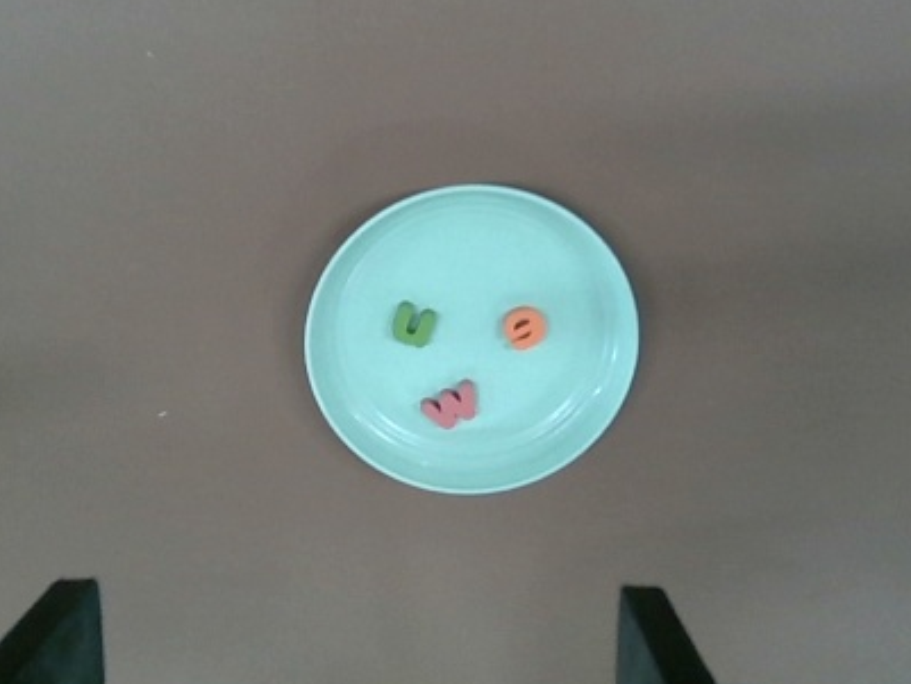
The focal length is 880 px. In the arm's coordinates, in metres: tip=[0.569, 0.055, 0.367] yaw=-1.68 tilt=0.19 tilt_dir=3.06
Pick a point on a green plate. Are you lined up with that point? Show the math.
Green plate: at (580, 248)
Going straight down, the gripper lands at: (396, 207)
Offset right in the image ≈ 0.108 m
Offset up in the image ≈ -0.028 m
Image right, in the arm's axes = (cos(yaw), sin(yaw)) = (cos(-1.68), sin(-1.68)) = (-0.109, -0.994)
Image up, in the arm's axes = (-sin(yaw), cos(yaw)) = (0.994, -0.109)
Move = offset right × image right + offset up × image up = 0.108 × (-0.109, -0.994) + (-0.028) × (0.994, -0.109) = (-0.040, -0.104) m
Goal = tip + move = (0.569, 0.055) + (-0.040, -0.104) = (0.529, -0.049) m
Length of the move = √((-0.040)² + (-0.104)²) = 0.111 m
Lined up (within 0.02 m)? 0.111 ≥ 0.02, so no
